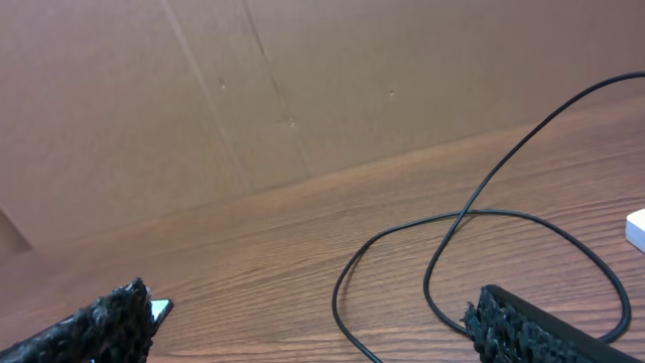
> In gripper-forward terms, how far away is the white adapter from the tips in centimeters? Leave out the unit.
16.7
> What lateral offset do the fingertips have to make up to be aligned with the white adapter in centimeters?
right 27.0
